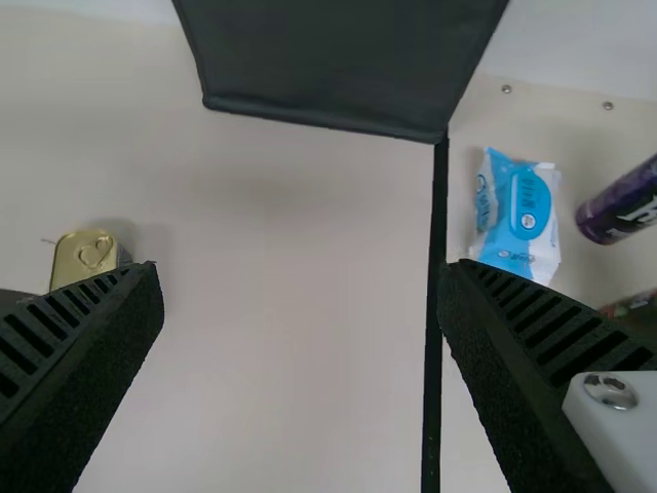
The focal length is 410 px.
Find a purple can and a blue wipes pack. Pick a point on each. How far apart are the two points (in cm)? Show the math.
Purple can: pixel (623, 210), depth ≈ 40.8 cm
Blue wipes pack: pixel (516, 241), depth ≈ 40.3 cm
Difference across the image ≈ 11.7 cm
Depth difference = 40.8 - 40.3 = 0.5 cm
Straight-line distance = sqrt(difference across the image^2 + depth difference^2) = sqrt(11.7^2 + 0.5^2) = 11.7 cm
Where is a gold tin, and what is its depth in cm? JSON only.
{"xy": [87, 254], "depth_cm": 37.7}
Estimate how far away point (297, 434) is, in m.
0.37
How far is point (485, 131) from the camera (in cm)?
51.3
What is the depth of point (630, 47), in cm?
48.4
